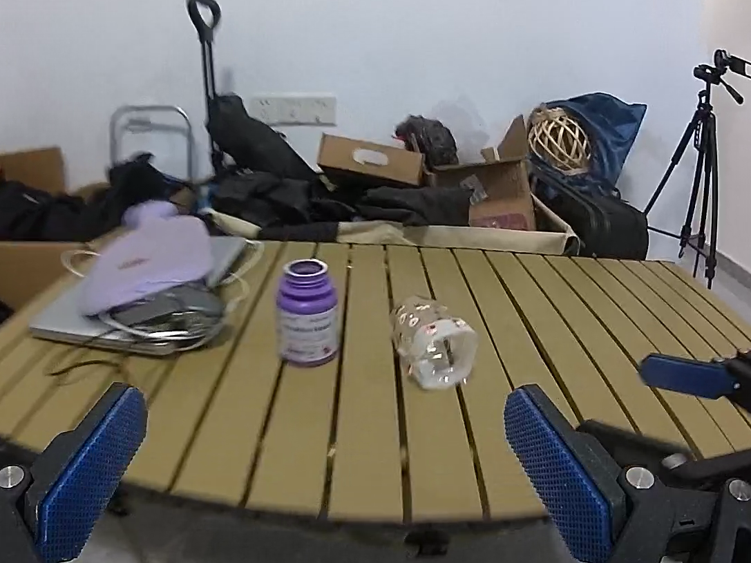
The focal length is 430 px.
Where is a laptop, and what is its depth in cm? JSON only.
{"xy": [64, 315], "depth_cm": 46.5}
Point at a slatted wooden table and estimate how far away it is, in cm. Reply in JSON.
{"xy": [569, 321], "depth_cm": 50.0}
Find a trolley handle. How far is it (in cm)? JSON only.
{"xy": [206, 52], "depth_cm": 92.4}
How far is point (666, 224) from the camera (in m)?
1.133
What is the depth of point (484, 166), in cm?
85.8
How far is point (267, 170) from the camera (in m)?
1.015
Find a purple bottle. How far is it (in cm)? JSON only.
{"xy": [307, 316], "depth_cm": 40.4}
